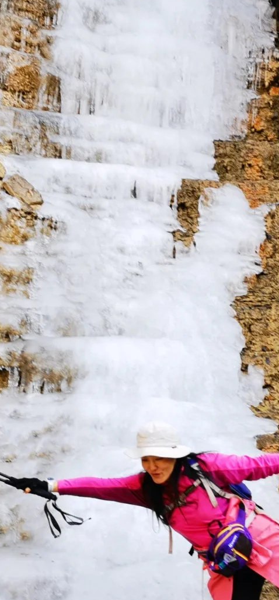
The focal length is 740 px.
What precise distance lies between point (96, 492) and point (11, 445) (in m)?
1.66

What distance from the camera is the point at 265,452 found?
5061mm

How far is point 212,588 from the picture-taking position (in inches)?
124

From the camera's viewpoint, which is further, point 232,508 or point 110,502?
point 110,502

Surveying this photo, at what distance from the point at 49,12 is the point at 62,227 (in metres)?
2.22

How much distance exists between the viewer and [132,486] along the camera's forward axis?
3.24m

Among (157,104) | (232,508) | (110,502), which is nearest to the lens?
(232,508)

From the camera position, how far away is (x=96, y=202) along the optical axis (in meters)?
6.07

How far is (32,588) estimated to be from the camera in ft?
12.2

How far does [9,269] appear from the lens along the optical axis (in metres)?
5.65

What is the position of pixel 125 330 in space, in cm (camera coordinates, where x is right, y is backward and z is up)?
(-11, -565, -23)

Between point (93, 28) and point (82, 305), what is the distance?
2.92m

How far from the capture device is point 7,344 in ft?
17.2

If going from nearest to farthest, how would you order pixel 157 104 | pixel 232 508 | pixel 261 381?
pixel 232 508 < pixel 261 381 < pixel 157 104

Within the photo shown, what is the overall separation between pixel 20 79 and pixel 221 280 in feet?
8.03

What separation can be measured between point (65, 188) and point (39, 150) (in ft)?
1.45

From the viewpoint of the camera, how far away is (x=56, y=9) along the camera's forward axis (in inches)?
268

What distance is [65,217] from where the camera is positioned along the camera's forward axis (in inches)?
234

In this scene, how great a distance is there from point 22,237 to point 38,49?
1.91 meters

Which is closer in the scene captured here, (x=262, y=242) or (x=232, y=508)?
(x=232, y=508)

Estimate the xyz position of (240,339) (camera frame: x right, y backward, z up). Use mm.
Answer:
(804, -5868, -311)

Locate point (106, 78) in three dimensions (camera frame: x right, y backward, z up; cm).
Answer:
(-29, -663, 200)
